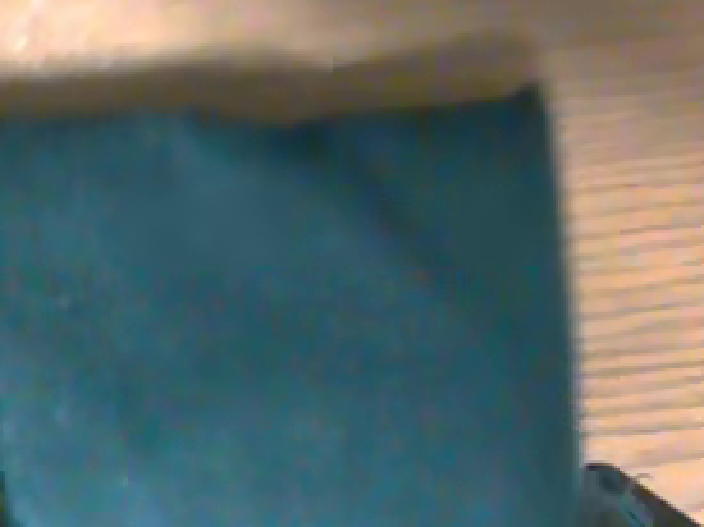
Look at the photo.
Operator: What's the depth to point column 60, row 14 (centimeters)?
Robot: Roughly 19.9 centimeters from the viewpoint.
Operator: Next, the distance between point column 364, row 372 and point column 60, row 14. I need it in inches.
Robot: About 4.5 inches.
